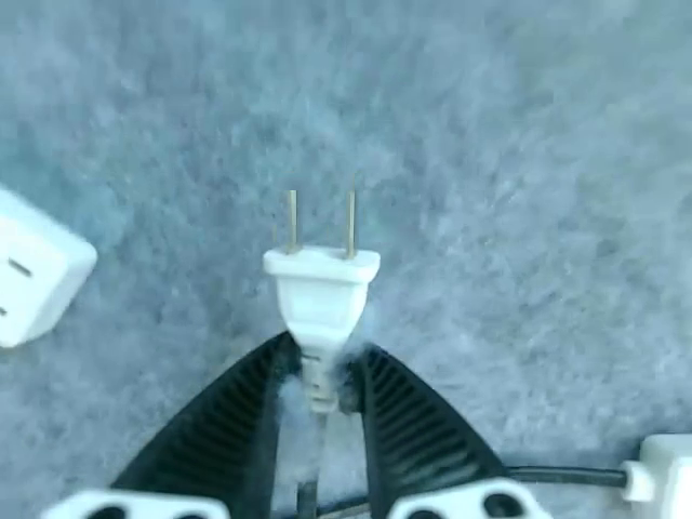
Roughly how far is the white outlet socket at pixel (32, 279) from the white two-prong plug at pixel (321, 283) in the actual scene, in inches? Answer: 2.8 inches
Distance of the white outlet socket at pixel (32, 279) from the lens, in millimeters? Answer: 120 millimeters
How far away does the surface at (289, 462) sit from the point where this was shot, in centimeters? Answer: 15.0 centimeters
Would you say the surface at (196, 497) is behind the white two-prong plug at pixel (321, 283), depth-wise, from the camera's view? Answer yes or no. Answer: no
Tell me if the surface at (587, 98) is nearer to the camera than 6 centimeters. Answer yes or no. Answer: no
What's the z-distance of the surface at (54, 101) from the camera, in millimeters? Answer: 129 millimeters
